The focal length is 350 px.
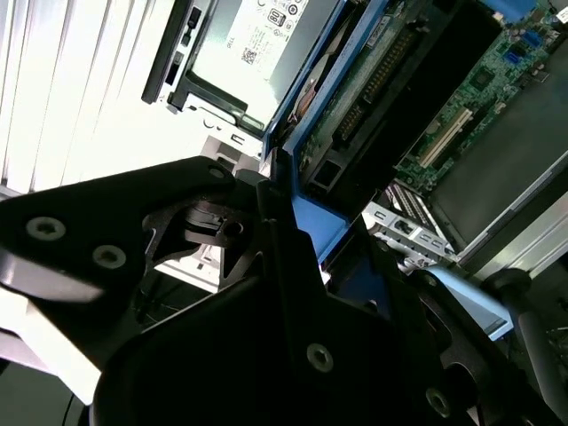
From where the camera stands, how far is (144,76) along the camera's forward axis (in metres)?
0.272

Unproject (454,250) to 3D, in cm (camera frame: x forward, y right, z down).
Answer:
(36.8, 18.1, 4.2)

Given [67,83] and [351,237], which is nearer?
[351,237]

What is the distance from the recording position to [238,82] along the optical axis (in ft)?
0.933

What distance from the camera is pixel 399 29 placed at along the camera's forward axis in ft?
0.370

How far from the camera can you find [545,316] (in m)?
1.681

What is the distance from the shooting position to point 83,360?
0.061 meters

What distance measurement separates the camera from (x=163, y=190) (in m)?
0.092

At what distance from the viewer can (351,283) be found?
4.81 inches

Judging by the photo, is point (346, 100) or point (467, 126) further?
point (467, 126)

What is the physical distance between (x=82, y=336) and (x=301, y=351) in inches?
1.58

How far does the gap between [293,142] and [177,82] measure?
0.531 ft

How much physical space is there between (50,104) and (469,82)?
1.738 ft

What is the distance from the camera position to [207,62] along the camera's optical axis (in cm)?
27.6

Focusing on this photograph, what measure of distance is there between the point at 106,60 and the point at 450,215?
459mm

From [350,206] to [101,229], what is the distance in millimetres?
90

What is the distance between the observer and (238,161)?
17.59 inches

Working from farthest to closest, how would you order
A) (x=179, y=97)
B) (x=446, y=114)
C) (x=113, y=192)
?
(x=446, y=114) > (x=179, y=97) > (x=113, y=192)

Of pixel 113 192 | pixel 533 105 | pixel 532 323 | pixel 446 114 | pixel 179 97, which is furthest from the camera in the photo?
pixel 532 323

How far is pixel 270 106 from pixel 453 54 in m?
0.200

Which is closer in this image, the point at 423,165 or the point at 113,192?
the point at 113,192

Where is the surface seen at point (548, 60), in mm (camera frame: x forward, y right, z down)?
(394, 301, -171)

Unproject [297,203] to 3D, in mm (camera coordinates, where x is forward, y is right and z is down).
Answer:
(130, 6, -3)
